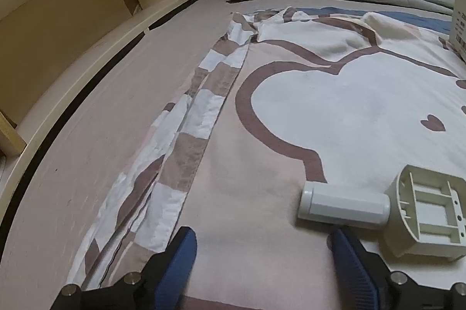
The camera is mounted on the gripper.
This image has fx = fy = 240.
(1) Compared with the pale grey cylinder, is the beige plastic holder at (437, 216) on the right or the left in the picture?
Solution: right
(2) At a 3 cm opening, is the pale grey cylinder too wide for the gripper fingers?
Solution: Nope.
